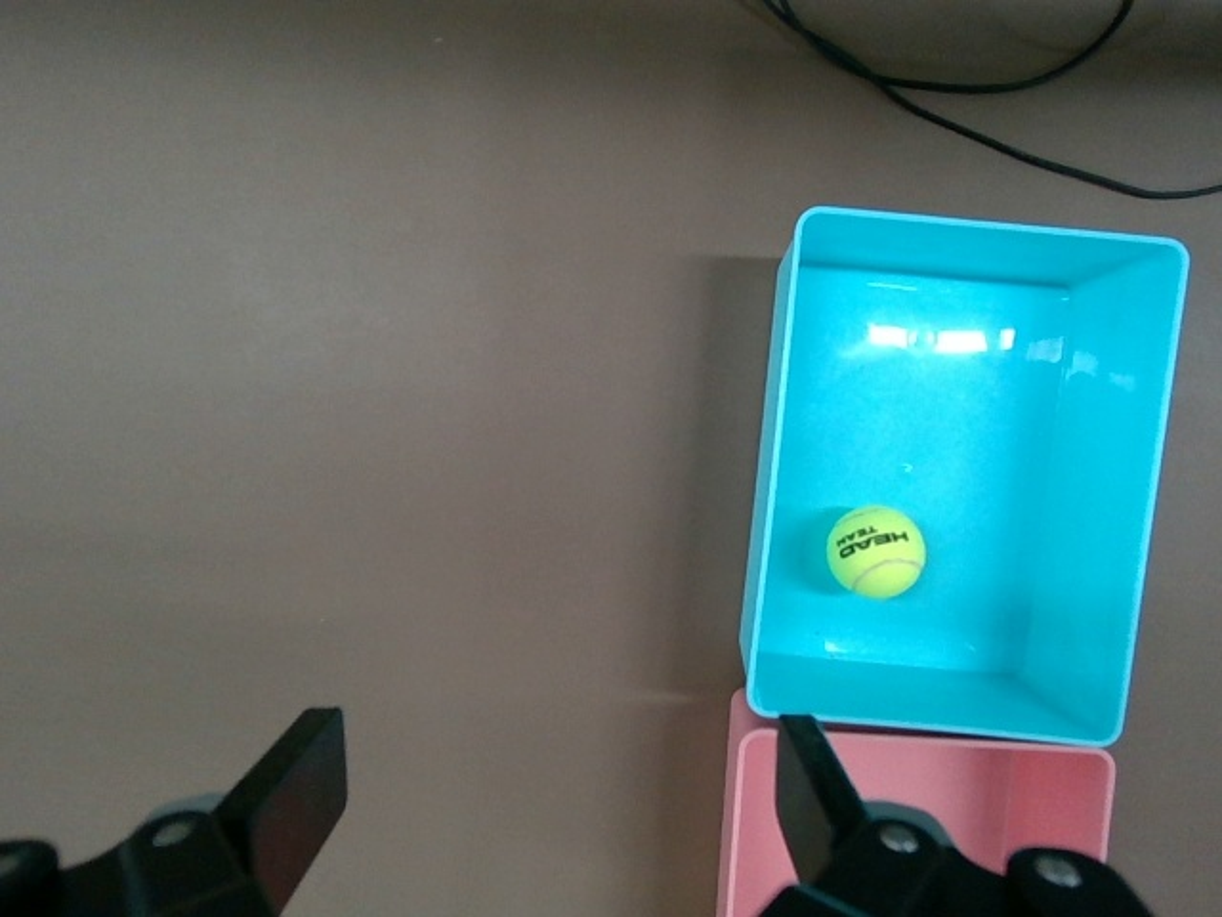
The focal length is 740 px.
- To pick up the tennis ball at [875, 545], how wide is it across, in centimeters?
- Probably around 6.4 cm.
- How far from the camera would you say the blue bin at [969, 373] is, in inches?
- Its depth is about 21.8 in.
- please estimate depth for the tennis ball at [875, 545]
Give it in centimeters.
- 50.1 cm from the camera.
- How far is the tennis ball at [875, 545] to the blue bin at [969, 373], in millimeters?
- About 161 mm, straight-line.
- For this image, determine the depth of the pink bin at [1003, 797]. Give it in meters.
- Close to 0.567 m.
